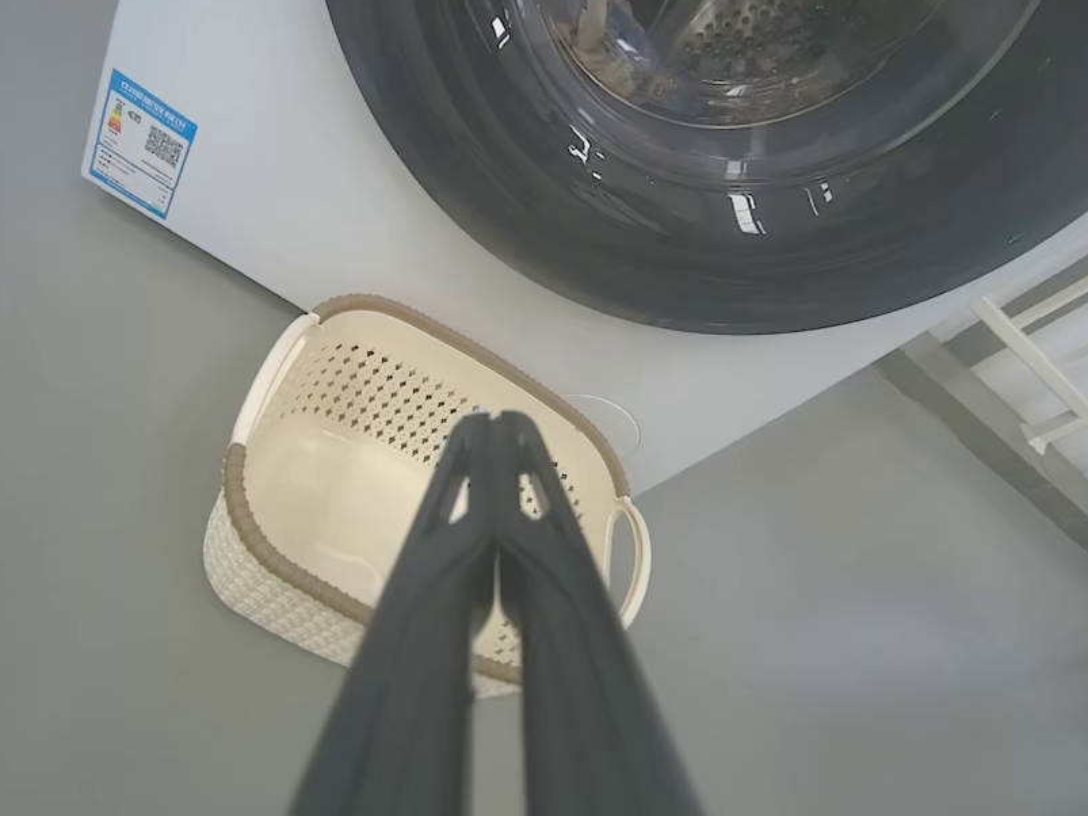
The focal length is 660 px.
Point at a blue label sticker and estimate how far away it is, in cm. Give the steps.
Position in the image: (144, 136)
Edges: (98, 131), (186, 160)
Span in the image = sqrt((186 - 98)^2 + (160 - 131)^2) = 93 px
Actual span: about 6.6 cm
Depth = focal length * actual span / span in the image = 660 * 6.6 / 93 = 46.8 cm
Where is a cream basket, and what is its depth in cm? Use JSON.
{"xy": [373, 377], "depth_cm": 50.1}
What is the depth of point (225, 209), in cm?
49.2
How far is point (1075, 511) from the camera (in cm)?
136.5
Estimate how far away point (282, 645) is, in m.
0.417
